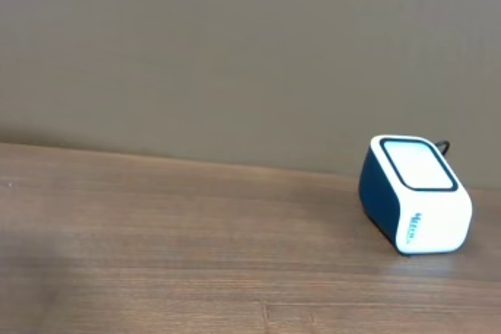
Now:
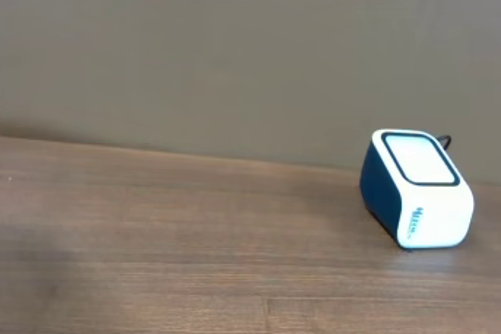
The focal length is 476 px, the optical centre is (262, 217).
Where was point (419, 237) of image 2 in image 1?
[418, 242]
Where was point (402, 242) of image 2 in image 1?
[401, 248]
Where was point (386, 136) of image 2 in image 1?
[384, 142]
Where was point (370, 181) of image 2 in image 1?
[368, 187]
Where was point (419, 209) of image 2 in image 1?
[418, 214]
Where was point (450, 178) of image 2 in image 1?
[448, 184]
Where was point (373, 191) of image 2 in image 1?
[371, 197]
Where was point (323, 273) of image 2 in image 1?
[322, 278]
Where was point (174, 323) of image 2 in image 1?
[173, 328]
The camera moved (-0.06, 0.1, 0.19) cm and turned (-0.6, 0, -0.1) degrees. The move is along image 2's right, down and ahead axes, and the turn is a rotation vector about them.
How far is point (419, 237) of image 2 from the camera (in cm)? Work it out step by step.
In image 1: (418, 242)
Lens distortion: small
With the camera's turn undone = (418, 242) rotated by (0.6, 0, 0.1) degrees = (418, 237)
Shift in x = 418 - 419 = -1 px, too small to triangulate
Depth by eye ≈ 48.6 cm
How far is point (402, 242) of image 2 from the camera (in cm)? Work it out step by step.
In image 1: (401, 248)
Lens distortion: small
With the camera's turn undone = (401, 248) rotated by (0.6, 0, 0.1) degrees = (401, 243)
Shift in x = 401 - 402 = -1 px, too small to triangulate
Depth by eye ≈ 48.5 cm
